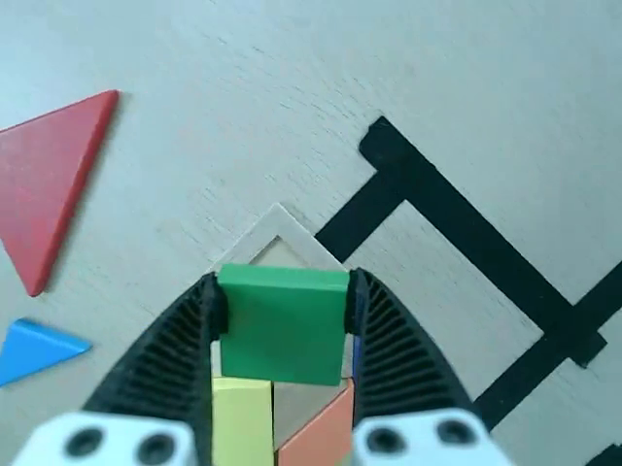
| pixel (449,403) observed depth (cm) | 8.4 |
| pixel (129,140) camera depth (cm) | 19.0 |
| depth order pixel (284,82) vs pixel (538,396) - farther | pixel (538,396) |
